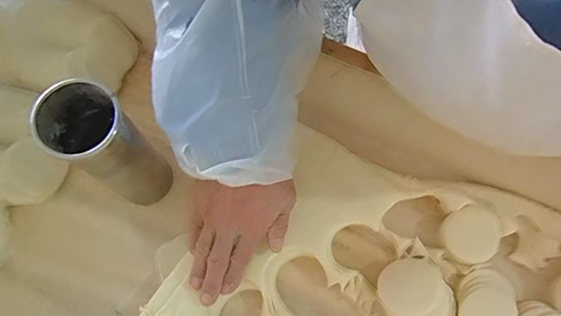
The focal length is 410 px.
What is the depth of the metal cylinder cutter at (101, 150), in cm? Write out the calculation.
Opposite edges: (35, 100), (172, 182)
Actual size across the view ≈ 15.1 cm
Apparent size = √((172 - 35)² + (182 - 100)²) = 160 px
Depth = focal length · actual size / apparent size = 410 · 15.1 / 160 = 38.7 cm
